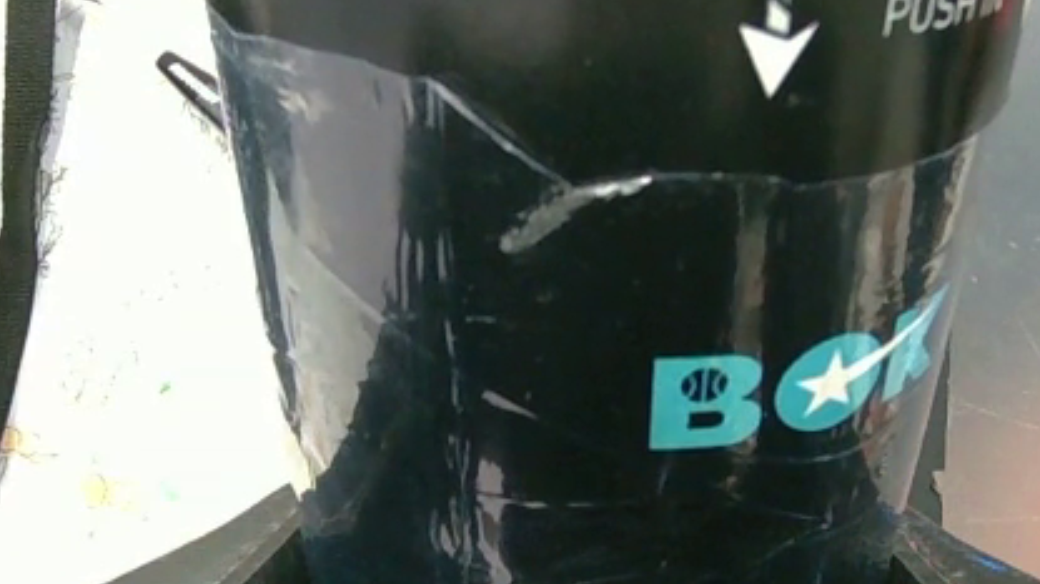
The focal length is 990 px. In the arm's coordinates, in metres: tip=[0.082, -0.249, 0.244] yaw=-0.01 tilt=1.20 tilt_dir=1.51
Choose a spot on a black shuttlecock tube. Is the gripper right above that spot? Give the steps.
Black shuttlecock tube: pixel (617, 48)
Spot straight below the gripper: (592, 479)
Error right in the image: about -0.010 m, after correcting for the viewing angle (in raw pixels, the point is right of the landing spot)
Error up in the image: about 0.004 m
Image right, in the arm's axes = (cos(yaw), sin(yaw)) = (cos(-0.01), sin(-0.01)) = (1.000, -0.010)
Image up, in the arm's axes = (-sin(yaw), cos(yaw)) = (0.010, 1.000)
Move = error right * image right + error up * image up = -0.010 * (1.000, -0.010) + 0.004 * (0.010, 1.000) = (-0.010, 0.004) m
New position = tip + move = (0.082, -0.249) + (-0.010, 0.004) = (0.072, -0.245) m
Length of the move = sqrt((-0.010)^2 + 0.004^2) = 0.011 m
Lined up (within 0.02 m)? 0.011 < 0.02, so yes
